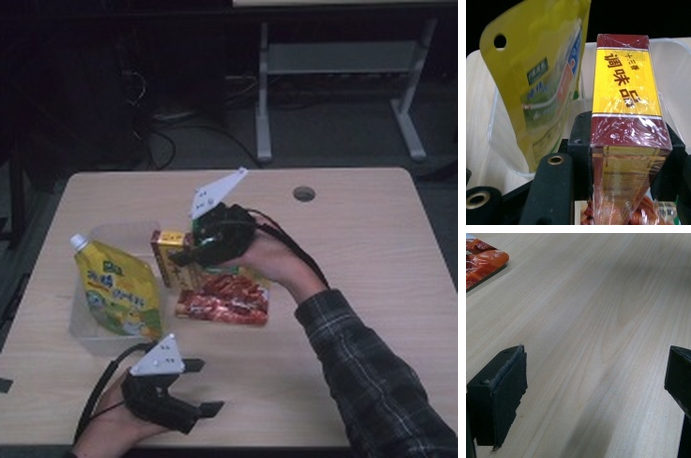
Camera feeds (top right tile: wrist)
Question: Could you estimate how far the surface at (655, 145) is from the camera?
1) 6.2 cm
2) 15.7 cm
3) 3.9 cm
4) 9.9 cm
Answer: 1)

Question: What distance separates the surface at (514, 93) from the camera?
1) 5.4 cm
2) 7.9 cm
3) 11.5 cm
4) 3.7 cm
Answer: 3)

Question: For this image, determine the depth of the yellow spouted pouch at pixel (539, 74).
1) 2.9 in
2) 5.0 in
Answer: 2)

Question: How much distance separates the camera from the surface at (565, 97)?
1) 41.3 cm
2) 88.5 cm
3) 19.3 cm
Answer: 3)

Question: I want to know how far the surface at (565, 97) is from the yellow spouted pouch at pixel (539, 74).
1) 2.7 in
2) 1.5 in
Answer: 1)

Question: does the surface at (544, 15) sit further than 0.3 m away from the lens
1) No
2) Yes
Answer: 1)

